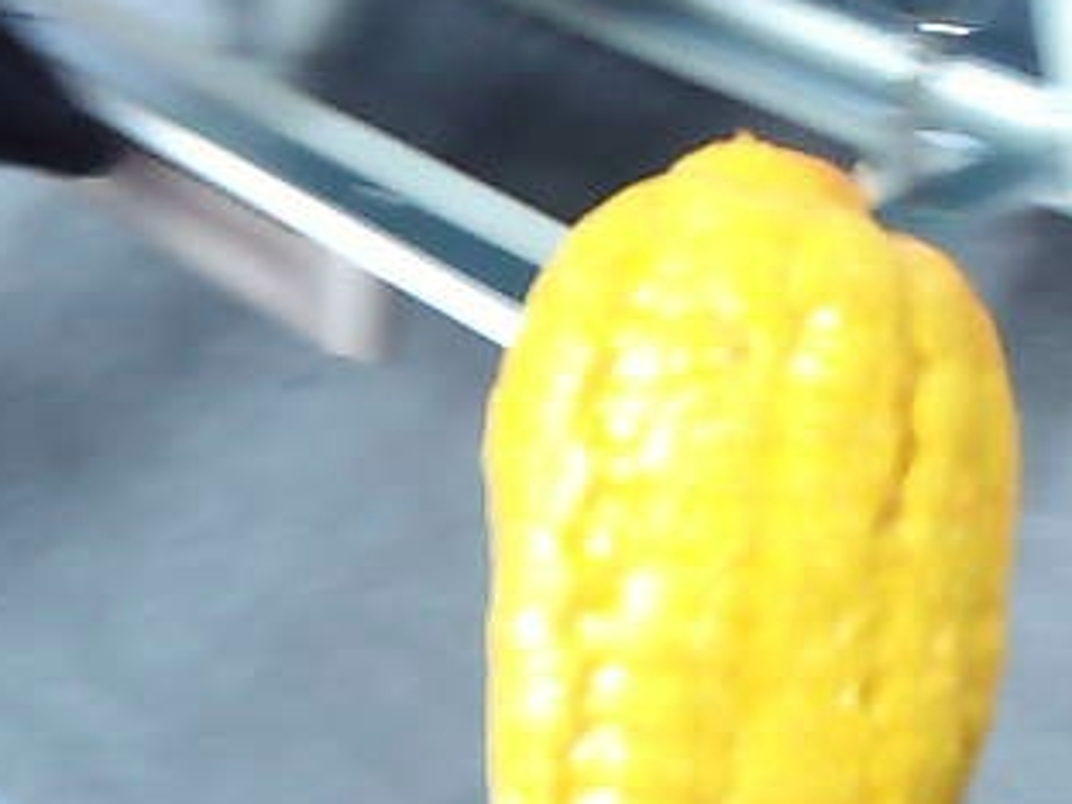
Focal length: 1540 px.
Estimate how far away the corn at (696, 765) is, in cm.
10.5
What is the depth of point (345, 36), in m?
0.524
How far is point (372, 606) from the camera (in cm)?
43.0
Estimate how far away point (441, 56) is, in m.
0.508
